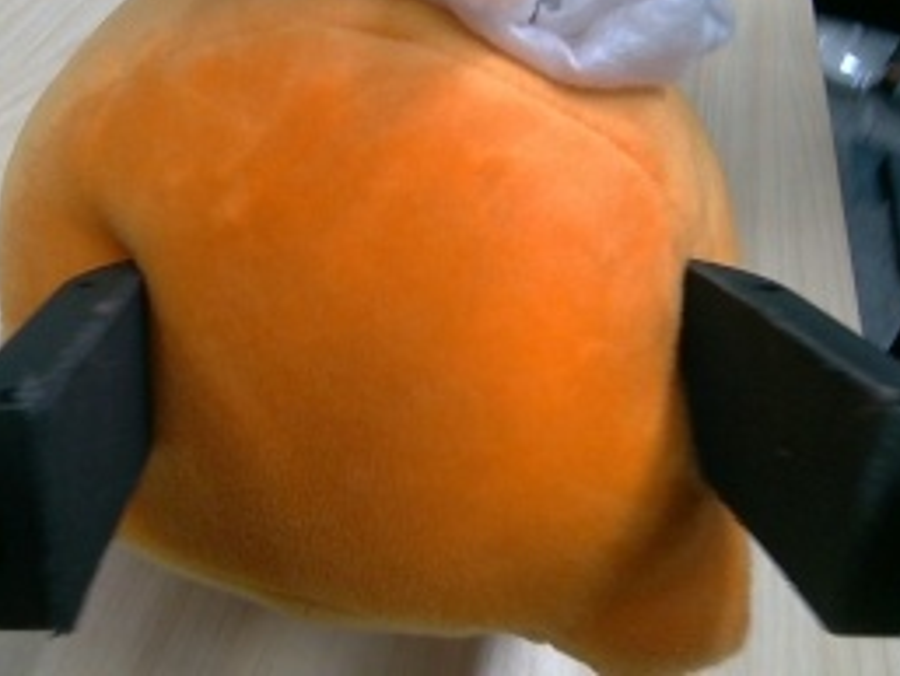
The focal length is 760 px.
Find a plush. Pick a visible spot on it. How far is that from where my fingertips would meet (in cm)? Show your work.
Where the fingertips would meet: pixel (411, 306), depth ≈ 11.4 cm
Plush: pixel (411, 222), depth ≈ 7.6 cm
Ahead = object depth - fingertip depth = 7.6 - 11.4 = -3.8 cm
Right of the fingertips ≈ -0.3 cm
Down from the fingertips ≈ -1.1 cm
Total distance = √(ahead² + right² + down²) = √((-3.8)² + (-0.3)² + (-1.1)²) = 4.0 cm
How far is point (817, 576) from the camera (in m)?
0.070
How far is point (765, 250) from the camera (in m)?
0.229
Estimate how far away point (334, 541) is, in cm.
8.3
